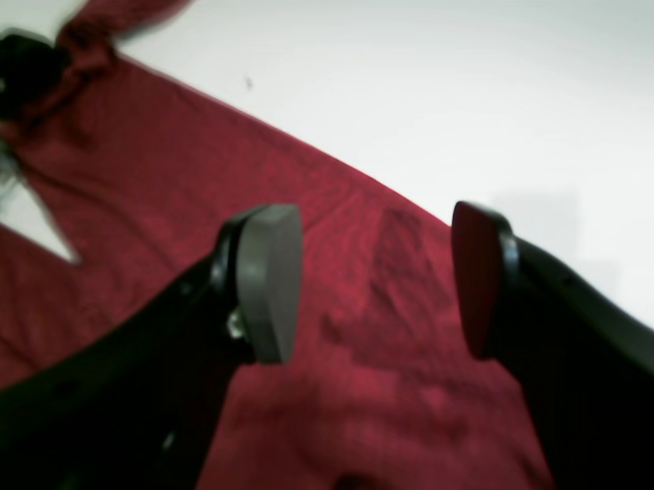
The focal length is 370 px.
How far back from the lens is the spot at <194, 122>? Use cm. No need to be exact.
about 27 centimeters

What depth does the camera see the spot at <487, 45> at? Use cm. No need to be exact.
about 22 centimeters

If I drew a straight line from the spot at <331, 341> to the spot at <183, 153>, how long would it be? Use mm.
about 162 millimeters

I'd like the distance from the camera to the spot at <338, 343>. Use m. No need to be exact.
about 0.21 meters

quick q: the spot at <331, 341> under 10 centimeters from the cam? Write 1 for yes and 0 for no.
0

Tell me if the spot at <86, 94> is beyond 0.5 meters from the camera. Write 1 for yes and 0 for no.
0

